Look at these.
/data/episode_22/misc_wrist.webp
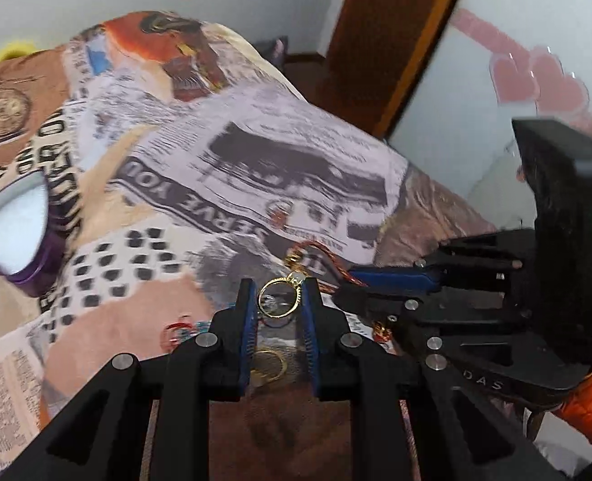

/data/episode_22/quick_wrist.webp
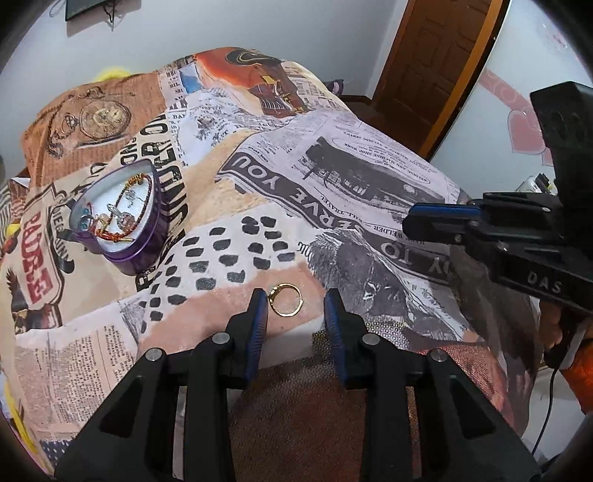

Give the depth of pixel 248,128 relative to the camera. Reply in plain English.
About 22.2 cm from the camera.

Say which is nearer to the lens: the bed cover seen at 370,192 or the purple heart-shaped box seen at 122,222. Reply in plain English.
The purple heart-shaped box is closer.

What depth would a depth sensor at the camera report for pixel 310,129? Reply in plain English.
Roughly 27.1 cm from the viewpoint.

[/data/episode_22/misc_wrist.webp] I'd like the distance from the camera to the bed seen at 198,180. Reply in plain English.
Its depth is about 20.5 cm.

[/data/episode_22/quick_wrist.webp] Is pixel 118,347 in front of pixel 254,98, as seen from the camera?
yes

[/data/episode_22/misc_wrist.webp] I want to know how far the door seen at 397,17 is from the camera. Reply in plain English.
Roughly 126.3 cm.

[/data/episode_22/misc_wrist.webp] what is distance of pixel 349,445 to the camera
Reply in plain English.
Around 9.7 cm.

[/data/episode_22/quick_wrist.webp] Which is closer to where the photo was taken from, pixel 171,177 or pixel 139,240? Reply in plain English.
Looks like pixel 139,240.

